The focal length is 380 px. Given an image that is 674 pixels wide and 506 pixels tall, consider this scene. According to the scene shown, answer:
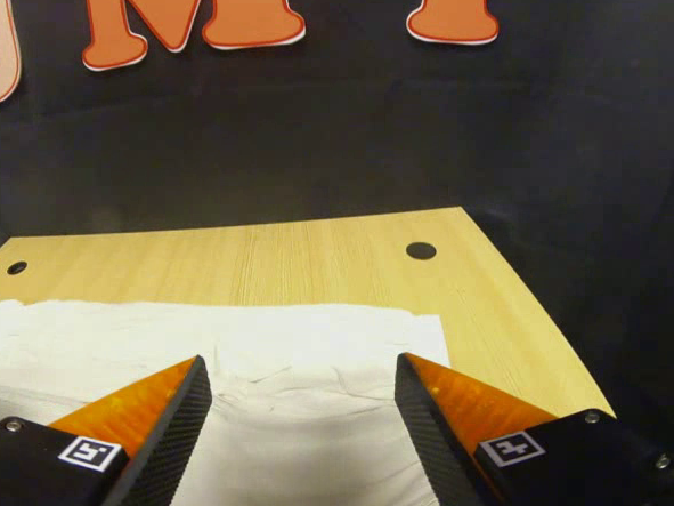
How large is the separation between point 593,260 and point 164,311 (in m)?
0.918

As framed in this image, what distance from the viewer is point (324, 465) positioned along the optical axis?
313 mm

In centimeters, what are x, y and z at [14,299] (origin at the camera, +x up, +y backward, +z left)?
(-12.8, -47.6, 58.4)

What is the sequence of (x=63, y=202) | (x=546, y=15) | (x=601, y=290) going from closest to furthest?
1. (x=546, y=15)
2. (x=63, y=202)
3. (x=601, y=290)

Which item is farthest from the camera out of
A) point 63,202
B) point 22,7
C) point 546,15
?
point 63,202

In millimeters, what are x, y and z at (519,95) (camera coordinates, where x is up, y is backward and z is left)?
(315, -565, -354)

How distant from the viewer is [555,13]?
1.432ft

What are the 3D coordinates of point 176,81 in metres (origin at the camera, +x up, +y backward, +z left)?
(0.304, -0.479, 0.253)

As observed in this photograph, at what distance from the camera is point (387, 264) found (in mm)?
629

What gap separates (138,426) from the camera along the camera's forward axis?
0.091 metres

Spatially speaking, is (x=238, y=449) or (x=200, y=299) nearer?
(x=238, y=449)

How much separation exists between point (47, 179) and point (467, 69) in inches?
33.02

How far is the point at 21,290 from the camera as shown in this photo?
506mm

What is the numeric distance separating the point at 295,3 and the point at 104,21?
1.004ft

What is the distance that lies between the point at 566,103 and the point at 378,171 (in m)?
0.440

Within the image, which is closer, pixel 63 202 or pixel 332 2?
pixel 332 2

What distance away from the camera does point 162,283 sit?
568mm

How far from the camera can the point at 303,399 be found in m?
0.387

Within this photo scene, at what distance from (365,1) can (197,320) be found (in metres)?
0.585

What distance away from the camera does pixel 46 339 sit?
16.30 inches

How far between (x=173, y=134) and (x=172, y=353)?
1.340 ft

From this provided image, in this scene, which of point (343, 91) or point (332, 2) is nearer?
point (332, 2)

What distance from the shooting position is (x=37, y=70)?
15.34 inches
